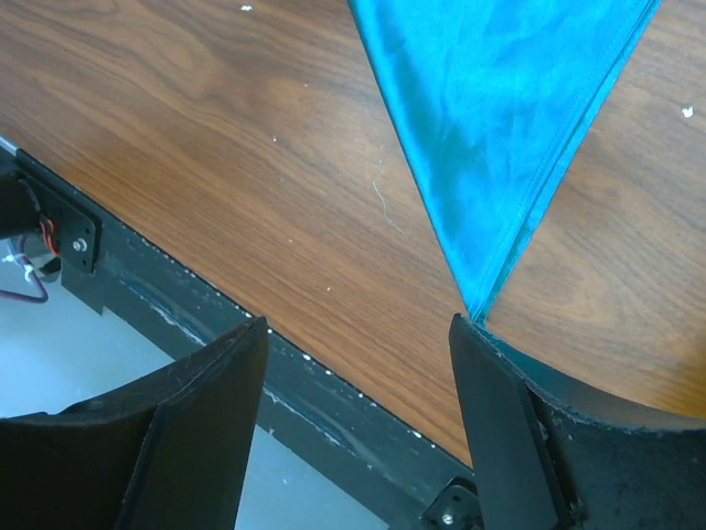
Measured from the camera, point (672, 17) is 20.8 cm away.
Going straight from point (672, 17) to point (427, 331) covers 22.9 cm.
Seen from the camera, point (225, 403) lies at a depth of 10.3 cm.
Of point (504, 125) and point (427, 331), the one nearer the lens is point (504, 125).
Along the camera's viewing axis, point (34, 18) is 38.2 cm out.
